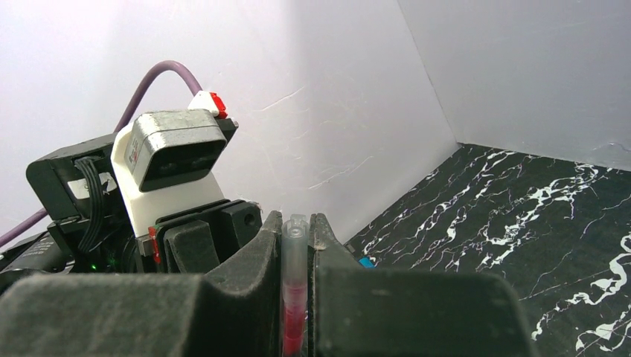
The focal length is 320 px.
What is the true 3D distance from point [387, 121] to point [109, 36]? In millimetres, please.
539 millimetres
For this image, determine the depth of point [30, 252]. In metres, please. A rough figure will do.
0.24 metres
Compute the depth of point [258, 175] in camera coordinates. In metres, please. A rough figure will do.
0.64 metres
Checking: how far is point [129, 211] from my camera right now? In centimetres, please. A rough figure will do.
17 centimetres
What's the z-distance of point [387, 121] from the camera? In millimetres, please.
717 millimetres
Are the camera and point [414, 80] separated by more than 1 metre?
No
